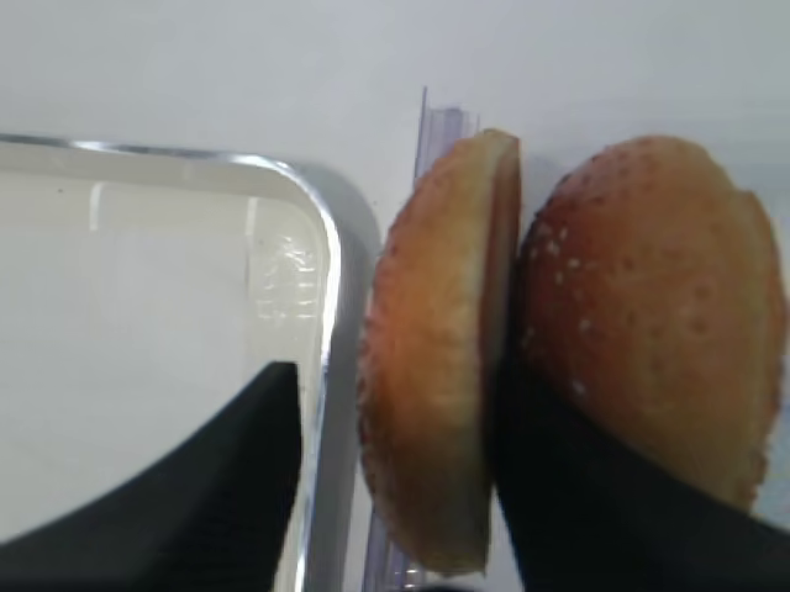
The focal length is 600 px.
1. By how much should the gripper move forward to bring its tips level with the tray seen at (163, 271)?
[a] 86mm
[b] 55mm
[a]
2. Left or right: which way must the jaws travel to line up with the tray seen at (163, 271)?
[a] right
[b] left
[b]
